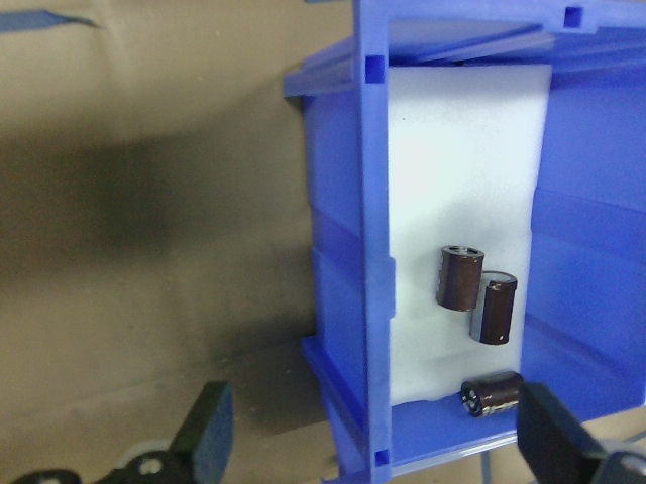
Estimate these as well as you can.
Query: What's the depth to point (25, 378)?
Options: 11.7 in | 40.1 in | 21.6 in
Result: 11.7 in
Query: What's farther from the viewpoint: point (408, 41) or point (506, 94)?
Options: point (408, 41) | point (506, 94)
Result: point (506, 94)
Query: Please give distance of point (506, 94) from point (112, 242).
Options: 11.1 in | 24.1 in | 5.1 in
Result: 11.1 in
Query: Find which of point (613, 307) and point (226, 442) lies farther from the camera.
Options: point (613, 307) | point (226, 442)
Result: point (613, 307)
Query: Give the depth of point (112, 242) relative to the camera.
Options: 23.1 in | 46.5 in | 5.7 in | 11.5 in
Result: 11.5 in
